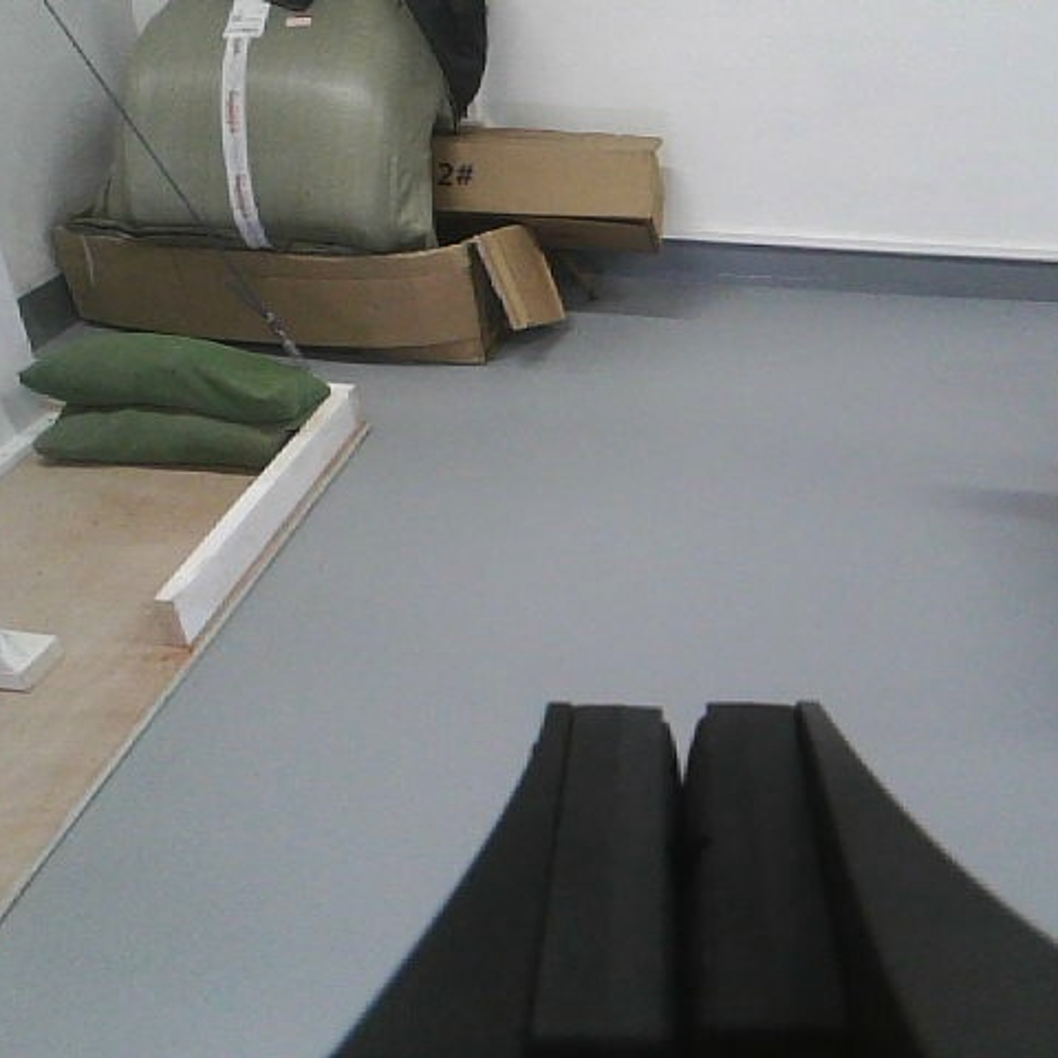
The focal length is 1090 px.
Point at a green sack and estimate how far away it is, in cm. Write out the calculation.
Location: (106, 369)
Endpoints: (172, 409), (179, 338)
Size in pixels = sqrt((179 - 172)**2 + (409 - 338)**2) = 71 px
Physical size ~ 12.4 cm
Depth = focal length * physical size / size in pixels = 1090 * 12.4 / 71 = 190.4 cm
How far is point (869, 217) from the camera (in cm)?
265.1
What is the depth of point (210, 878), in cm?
120.6
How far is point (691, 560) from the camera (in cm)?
174.2
